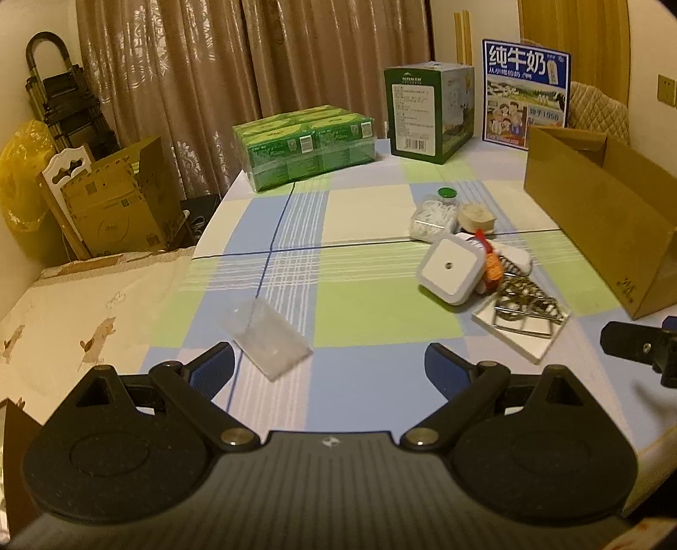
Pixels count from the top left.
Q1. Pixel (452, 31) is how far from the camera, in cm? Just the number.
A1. 94.5

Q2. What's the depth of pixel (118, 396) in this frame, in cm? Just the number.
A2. 6.5

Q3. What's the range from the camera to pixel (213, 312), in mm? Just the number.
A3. 357

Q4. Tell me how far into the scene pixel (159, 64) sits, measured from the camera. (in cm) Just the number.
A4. 121.8

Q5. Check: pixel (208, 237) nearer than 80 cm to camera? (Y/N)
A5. Y.

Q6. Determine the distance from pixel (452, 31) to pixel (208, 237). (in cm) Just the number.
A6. 123.0

